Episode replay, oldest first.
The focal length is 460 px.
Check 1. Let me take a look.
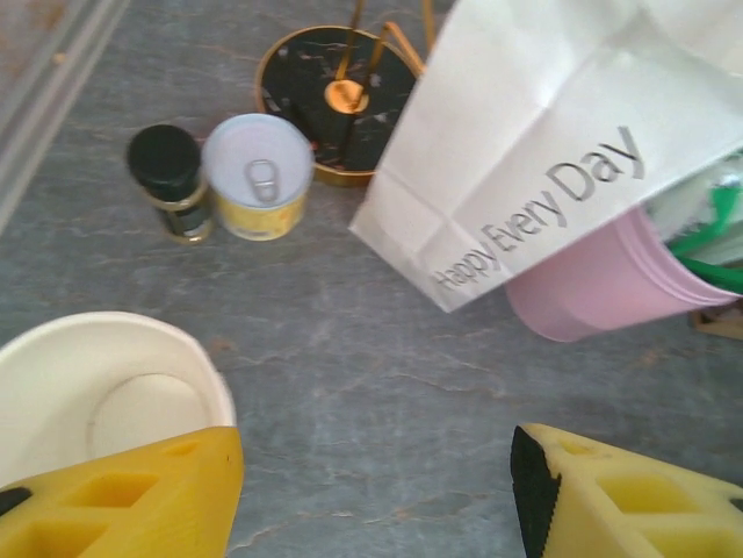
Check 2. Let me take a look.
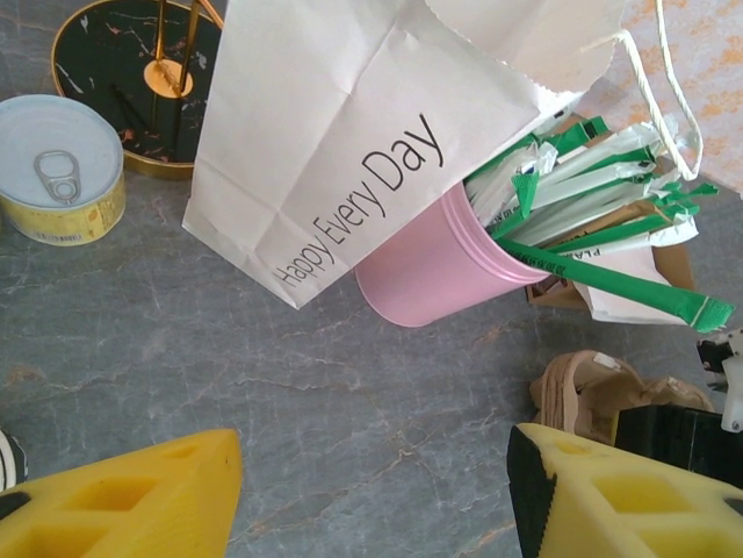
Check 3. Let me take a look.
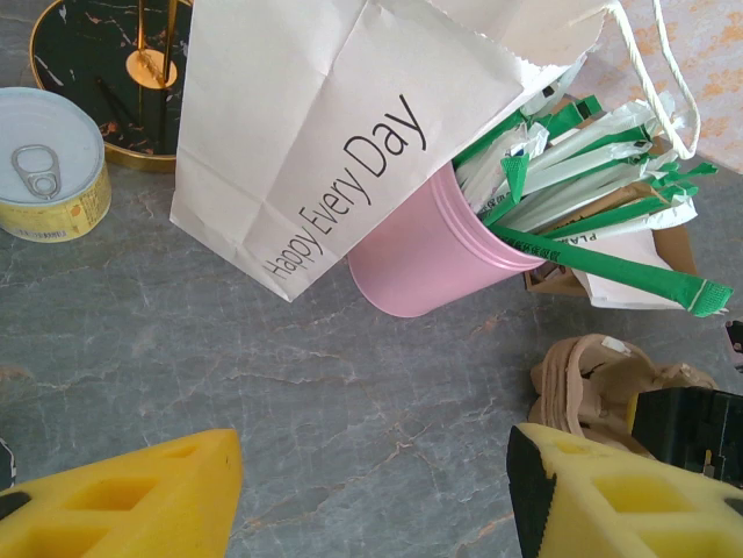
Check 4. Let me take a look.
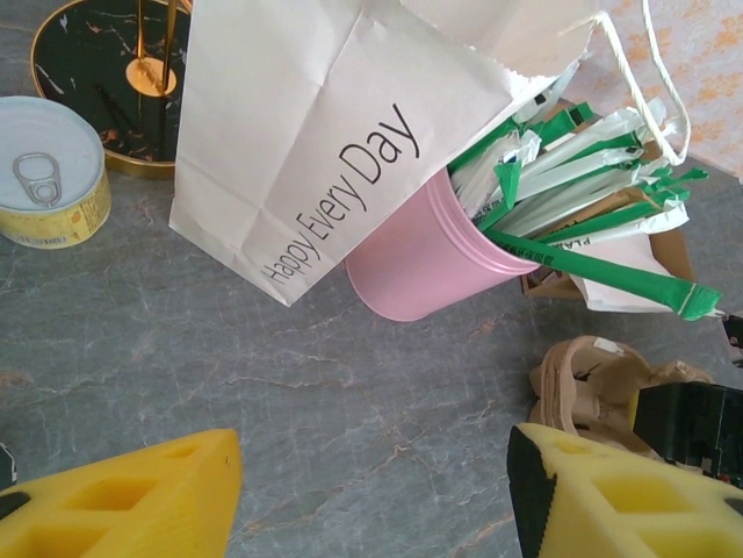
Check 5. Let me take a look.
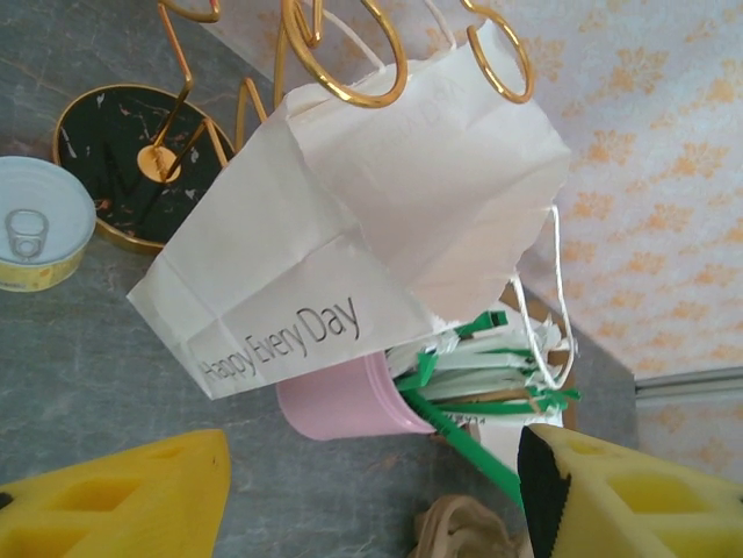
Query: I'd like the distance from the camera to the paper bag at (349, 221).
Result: Around 184 millimetres.
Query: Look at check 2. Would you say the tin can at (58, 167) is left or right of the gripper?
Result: Left.
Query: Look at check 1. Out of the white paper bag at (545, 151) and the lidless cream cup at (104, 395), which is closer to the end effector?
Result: The white paper bag.
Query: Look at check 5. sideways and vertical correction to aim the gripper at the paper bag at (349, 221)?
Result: 10 millimetres to the left; 13 millimetres up.
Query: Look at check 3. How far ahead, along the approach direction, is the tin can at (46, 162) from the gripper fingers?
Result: Around 193 millimetres.
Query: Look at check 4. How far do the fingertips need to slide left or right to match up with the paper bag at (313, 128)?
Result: 25 millimetres to the left.
